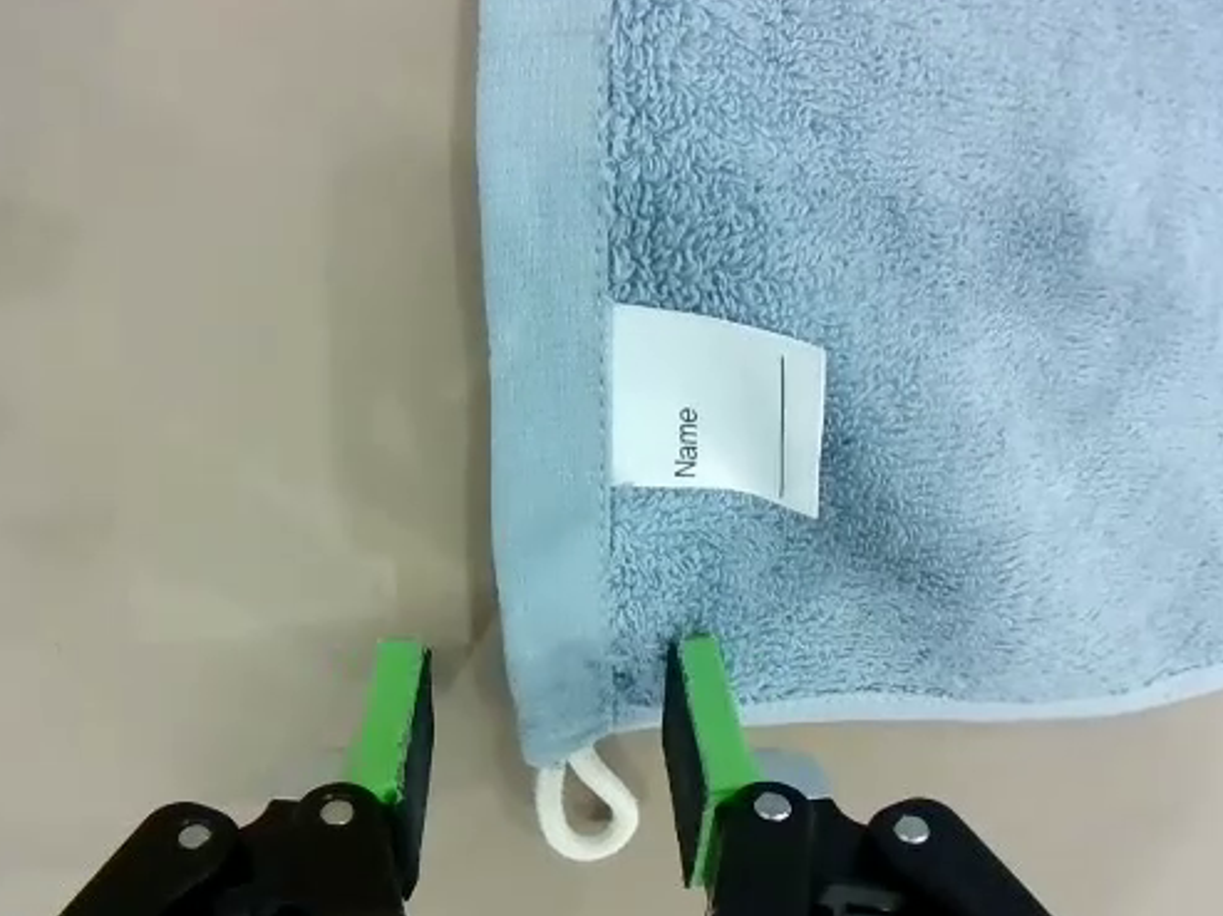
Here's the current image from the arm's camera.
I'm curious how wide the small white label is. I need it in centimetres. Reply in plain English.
Measured across, the small white label comes to 3.3 cm.
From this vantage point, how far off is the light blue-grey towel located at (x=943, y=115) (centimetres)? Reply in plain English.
The distance between the lens and the light blue-grey towel located at (x=943, y=115) is 12.1 cm.
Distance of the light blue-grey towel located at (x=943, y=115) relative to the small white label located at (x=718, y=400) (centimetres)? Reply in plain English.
A straight line from the small white label located at (x=718, y=400) to the light blue-grey towel located at (x=943, y=115) would be 5.8 cm long.
